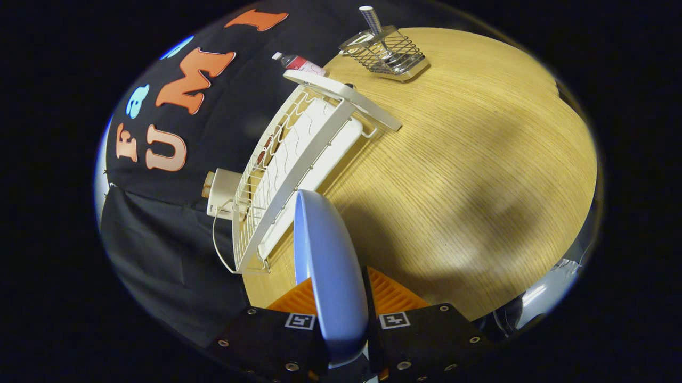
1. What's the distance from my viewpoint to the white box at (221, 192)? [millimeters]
The white box at (221, 192) sits about 452 mm away.
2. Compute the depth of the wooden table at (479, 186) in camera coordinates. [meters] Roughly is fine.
0.10 m, roughly.
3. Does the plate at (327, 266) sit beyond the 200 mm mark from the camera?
no
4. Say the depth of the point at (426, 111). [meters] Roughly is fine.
That's 0.15 m.
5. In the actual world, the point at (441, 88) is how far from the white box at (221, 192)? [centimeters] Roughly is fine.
I get 61 cm.
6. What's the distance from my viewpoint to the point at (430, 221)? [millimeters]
124 mm from the camera.
